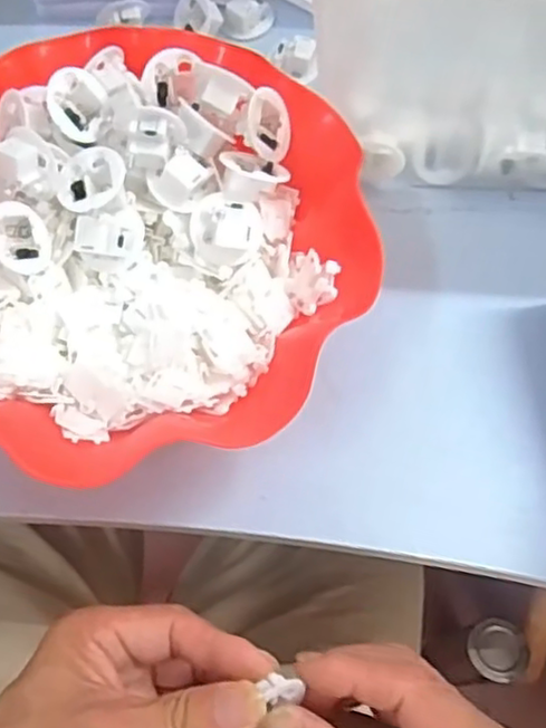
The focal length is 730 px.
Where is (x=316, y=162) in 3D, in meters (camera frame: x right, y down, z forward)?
(0.019, -0.094, 0.355)

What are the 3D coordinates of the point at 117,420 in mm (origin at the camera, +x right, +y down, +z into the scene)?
(-69, 25, 315)

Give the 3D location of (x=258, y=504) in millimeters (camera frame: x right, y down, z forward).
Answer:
(-8, 65, 337)

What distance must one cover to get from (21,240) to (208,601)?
0.878 feet

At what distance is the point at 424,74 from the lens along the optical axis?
16.86 inches

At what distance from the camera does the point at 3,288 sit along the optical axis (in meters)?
0.32

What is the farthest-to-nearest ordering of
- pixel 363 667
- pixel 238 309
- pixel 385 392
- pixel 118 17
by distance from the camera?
pixel 118 17 → pixel 385 392 → pixel 238 309 → pixel 363 667

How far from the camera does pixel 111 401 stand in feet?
1.03

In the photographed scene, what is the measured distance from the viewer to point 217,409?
31.6 centimetres

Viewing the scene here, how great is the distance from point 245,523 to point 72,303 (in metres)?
0.13

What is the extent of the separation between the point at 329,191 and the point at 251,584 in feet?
0.85

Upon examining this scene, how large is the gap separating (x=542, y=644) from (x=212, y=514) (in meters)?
0.59

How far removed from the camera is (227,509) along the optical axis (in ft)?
1.10

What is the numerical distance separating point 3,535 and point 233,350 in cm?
22.6

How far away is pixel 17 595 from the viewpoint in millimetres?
433

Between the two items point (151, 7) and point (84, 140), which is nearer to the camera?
point (84, 140)

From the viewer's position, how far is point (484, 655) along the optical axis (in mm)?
805

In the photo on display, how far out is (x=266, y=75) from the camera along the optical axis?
1.186 feet

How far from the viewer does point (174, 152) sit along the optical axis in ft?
1.09

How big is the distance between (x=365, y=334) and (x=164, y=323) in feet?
0.36

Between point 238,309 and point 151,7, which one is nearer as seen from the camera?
point 238,309

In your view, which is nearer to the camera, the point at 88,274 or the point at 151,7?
the point at 88,274

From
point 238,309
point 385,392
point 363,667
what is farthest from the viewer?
point 385,392
